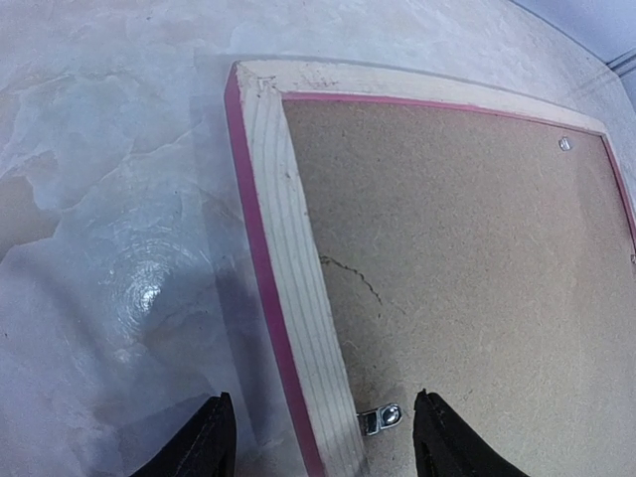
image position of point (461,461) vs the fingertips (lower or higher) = Lower.
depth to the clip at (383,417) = 107 millimetres.
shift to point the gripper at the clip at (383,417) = Right by 21 millimetres, then down by 14 millimetres.
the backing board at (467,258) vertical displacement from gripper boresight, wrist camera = Up by 19 millimetres.
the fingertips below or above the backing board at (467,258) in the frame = Below.
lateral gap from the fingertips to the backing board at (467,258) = Right by 61 millimetres.
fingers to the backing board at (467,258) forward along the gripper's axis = 58 millimetres.
